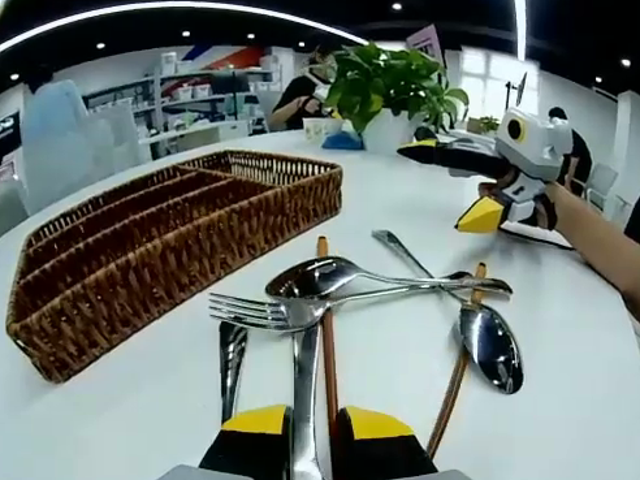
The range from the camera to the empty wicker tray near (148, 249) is 14.7cm.
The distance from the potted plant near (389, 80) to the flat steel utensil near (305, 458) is 66.5cm.
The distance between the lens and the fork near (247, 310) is 16.6cm.
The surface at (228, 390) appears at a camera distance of 11.7cm.
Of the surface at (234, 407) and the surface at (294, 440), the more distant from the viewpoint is the surface at (234, 407).
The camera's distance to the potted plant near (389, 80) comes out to 53.9cm.
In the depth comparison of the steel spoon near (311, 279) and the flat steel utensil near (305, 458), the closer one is the flat steel utensil.
